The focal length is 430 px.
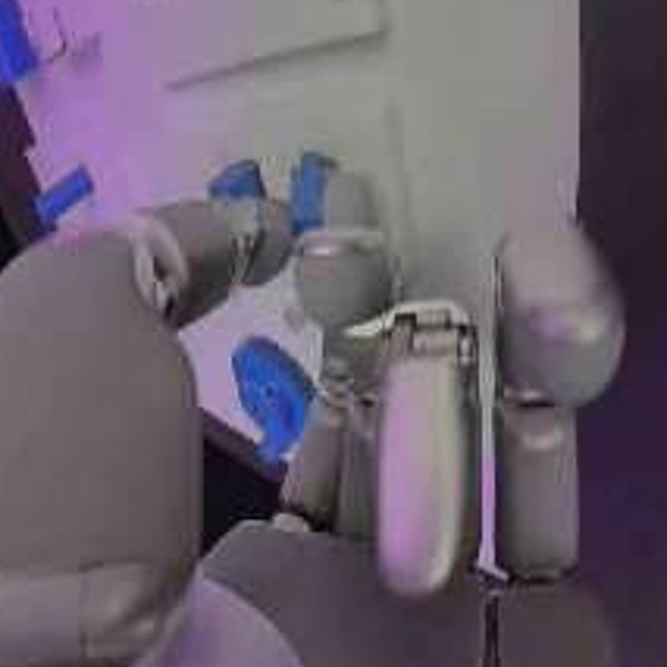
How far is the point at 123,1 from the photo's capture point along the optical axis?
14.8 centimetres

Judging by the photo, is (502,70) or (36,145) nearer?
(502,70)

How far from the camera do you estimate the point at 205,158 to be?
173 millimetres

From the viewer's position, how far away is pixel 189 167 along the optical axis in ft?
0.601

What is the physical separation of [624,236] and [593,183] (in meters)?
0.016

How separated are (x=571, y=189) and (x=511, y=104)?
0.025m

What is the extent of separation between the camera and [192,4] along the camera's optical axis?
0.126m

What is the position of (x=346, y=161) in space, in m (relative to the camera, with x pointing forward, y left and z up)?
(0.133, -0.005, 0.045)

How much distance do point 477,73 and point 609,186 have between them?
4.3 centimetres

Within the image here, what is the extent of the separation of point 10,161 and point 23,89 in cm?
16.6

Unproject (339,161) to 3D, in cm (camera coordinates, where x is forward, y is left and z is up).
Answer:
(13.5, -0.3, 4.5)

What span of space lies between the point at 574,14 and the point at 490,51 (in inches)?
0.92

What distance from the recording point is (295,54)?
0.126 metres

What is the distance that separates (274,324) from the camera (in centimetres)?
22.7

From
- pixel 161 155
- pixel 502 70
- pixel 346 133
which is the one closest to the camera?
pixel 502 70

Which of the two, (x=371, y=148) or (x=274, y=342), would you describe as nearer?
(x=371, y=148)

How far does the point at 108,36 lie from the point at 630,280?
0.232m

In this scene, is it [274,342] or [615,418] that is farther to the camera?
[274,342]

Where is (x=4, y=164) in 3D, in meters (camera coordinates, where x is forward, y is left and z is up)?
(0.392, 0.394, 0.160)

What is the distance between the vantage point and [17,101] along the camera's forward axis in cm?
28.0

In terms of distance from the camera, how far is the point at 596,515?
169 mm

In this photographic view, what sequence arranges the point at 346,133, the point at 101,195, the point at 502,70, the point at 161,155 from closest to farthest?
the point at 502,70 → the point at 346,133 → the point at 161,155 → the point at 101,195

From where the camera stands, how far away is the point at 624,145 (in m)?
0.092
